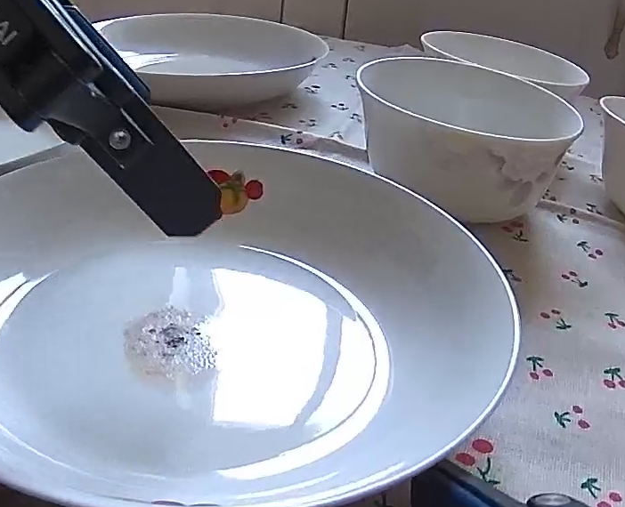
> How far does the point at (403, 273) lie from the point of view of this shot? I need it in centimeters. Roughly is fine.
20 centimeters
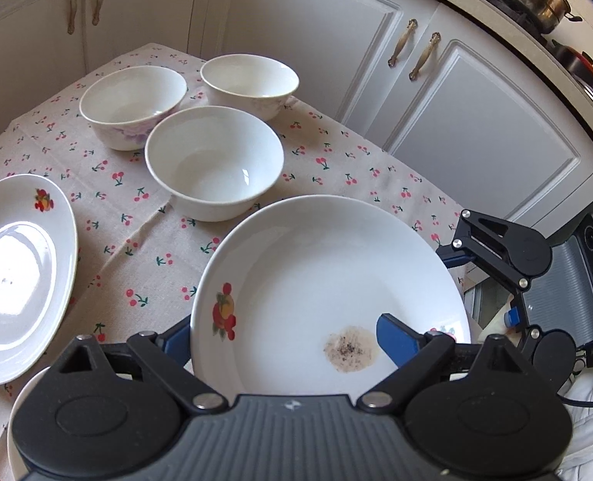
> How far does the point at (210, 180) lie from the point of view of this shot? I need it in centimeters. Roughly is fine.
26 centimeters
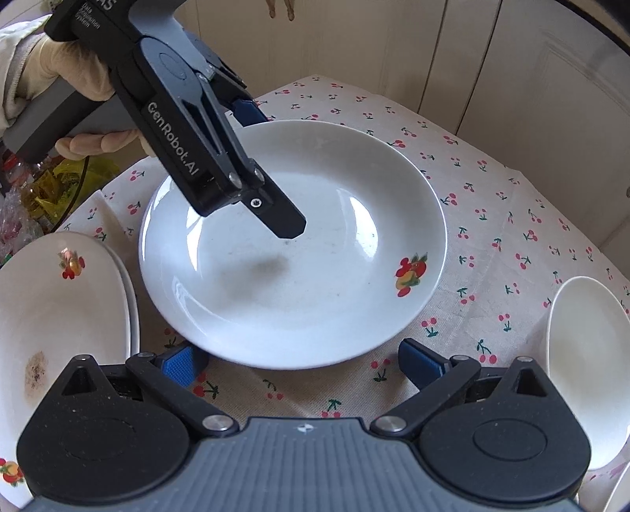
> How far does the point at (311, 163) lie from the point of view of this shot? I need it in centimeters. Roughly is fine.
21 centimeters
